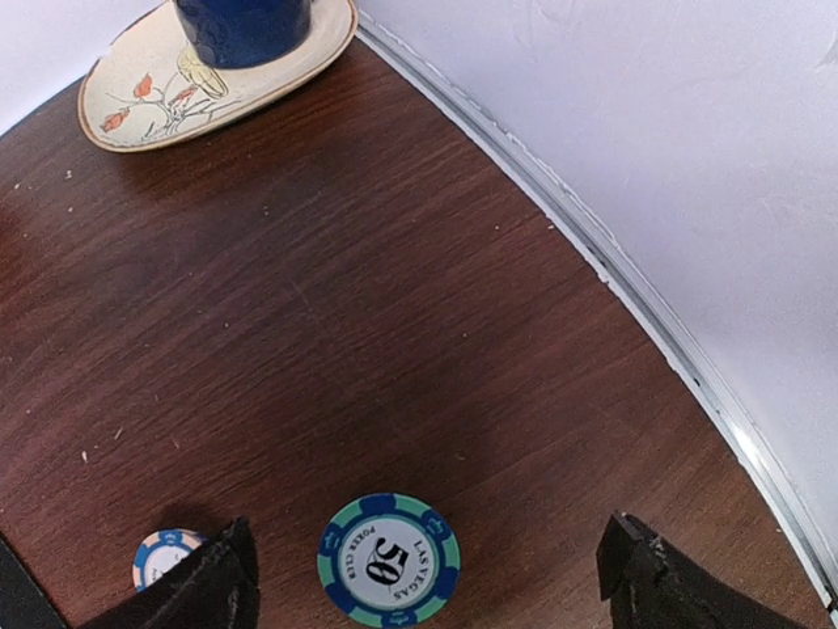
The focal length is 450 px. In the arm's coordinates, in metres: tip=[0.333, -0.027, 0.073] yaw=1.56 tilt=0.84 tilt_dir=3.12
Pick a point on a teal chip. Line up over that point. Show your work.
Teal chip: pixel (388, 557)
Going straight down, the gripper lands at: (431, 541)
Error right in the picture ≈ -0.012 m
Error up in the picture ≈ -0.005 m
Picture right, in the arm's axes = (cos(yaw), sin(yaw)) = (cos(1.56), sin(1.56)) = (0.011, 1.000)
Picture up, in the arm's axes = (-sin(yaw), cos(yaw)) = (-1.000, 0.011)
Move = error right * picture right + error up * picture up = -0.012 * (0.011, 1.000) + (-0.005) * (-1.000, 0.011) = (0.005, -0.012) m
New position = tip + move = (0.333, -0.027) + (0.005, -0.012) = (0.338, -0.039) m
Length of the move = sqrt(0.005^2 + (-0.012)^2) = 0.013 m
Already lined up (within 0.02 m)? 0.013 < 0.02, so yes
